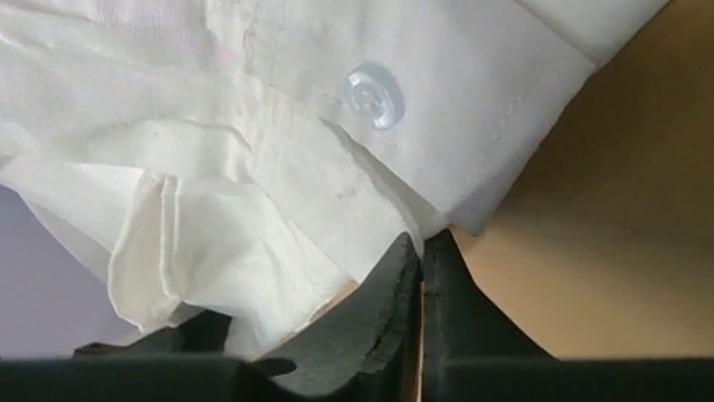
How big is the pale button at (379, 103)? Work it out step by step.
Real span ~ 1.4 cm
Edges: (354, 70), (394, 123)
Span in the image = sqrt((394 - 354)**2 + (123 - 70)**2) = 66 px
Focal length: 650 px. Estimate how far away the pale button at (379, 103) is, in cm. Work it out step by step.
Distance from the camera = focal length * real span / span in the image = 650 * 1.4 / 66 = 13.8 cm
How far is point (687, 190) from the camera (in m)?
0.110
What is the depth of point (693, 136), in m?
0.102
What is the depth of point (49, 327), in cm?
73.0
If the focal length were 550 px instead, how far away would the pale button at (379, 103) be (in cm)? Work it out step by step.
Distance from the camera = focal length * real span / span in the image = 550 * 1.4 / 66 = 11.7 cm
